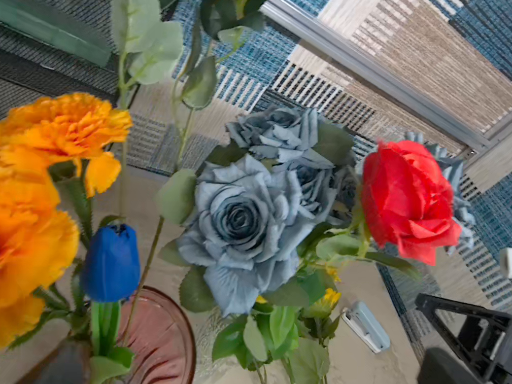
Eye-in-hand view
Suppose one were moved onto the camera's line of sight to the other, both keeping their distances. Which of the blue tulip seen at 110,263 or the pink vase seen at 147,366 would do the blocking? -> the blue tulip
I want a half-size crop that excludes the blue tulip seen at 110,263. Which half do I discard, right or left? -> left
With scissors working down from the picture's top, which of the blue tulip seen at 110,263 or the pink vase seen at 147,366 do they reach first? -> the blue tulip
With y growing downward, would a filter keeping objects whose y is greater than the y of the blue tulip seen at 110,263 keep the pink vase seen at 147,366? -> yes
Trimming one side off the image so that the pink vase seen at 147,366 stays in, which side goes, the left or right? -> right
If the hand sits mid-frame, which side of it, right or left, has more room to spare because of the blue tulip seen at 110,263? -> right
